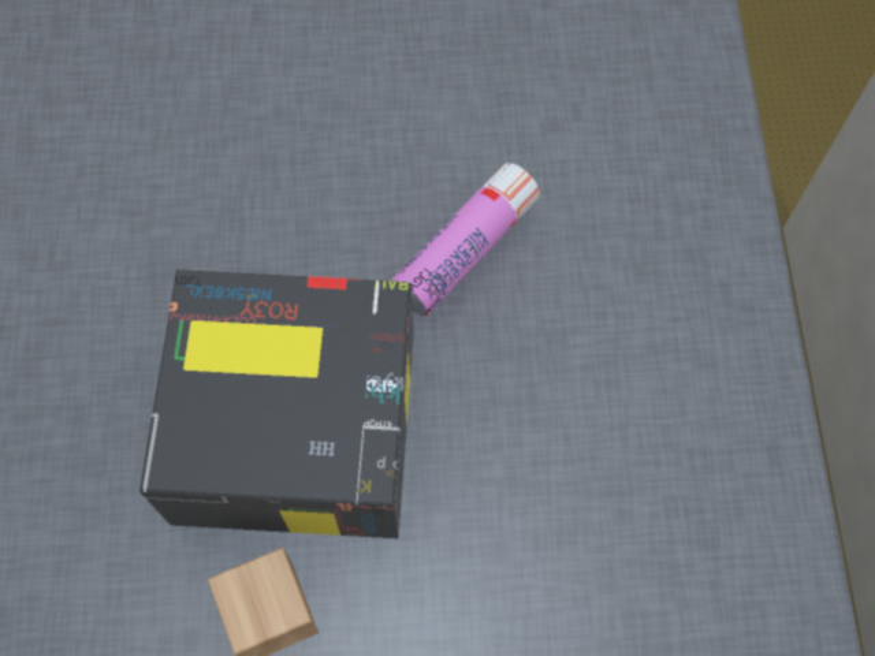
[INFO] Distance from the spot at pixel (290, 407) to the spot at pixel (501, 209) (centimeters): 11.5
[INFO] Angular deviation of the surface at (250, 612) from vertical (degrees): 90
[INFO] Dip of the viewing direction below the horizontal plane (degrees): 67
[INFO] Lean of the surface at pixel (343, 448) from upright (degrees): 90
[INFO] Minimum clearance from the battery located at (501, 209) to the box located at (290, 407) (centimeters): 0.6
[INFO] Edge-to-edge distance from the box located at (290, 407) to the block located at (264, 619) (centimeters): 1.0
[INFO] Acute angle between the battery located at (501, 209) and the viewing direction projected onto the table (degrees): 41
